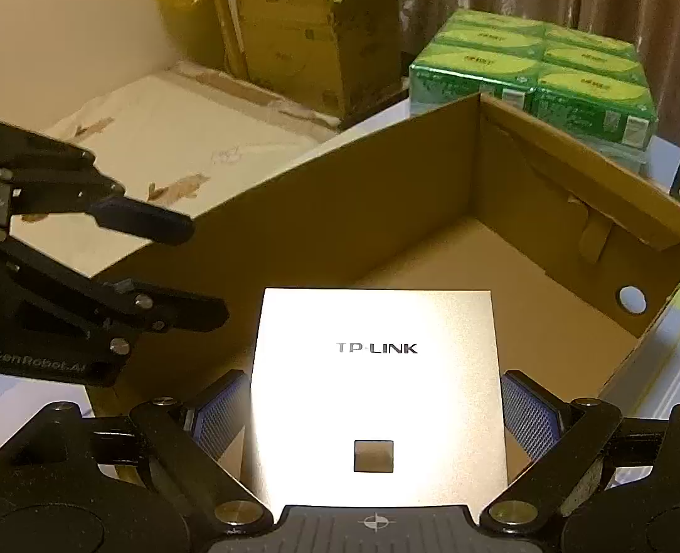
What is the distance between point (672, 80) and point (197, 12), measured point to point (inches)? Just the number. 59.7
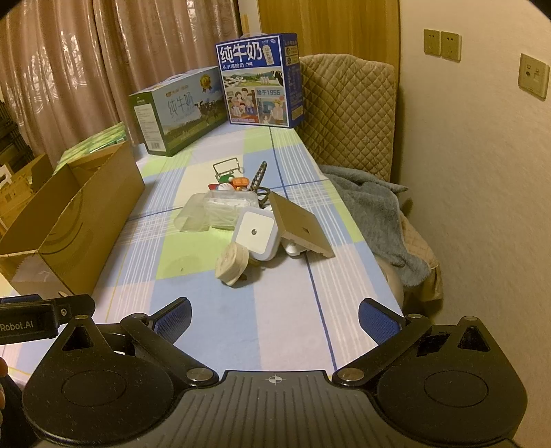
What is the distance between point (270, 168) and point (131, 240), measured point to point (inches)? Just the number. 12.6
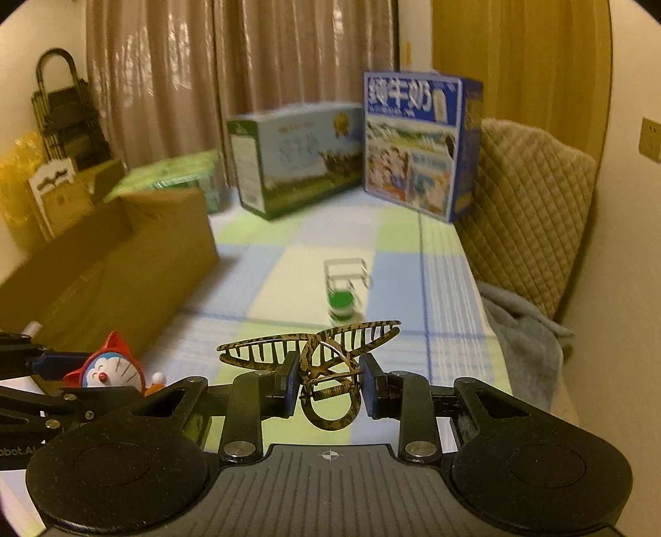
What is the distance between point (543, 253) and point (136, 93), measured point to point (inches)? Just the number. 81.5
